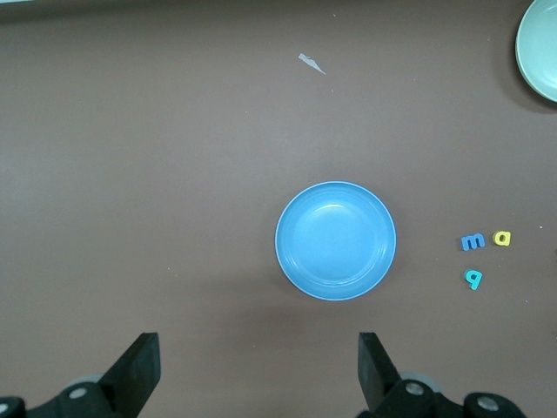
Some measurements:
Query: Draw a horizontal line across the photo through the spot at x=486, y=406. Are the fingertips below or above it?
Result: above
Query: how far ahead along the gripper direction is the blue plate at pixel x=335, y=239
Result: 406 mm
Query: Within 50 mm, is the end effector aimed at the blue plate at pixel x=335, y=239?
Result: no
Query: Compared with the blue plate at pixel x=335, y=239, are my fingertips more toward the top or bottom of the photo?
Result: bottom
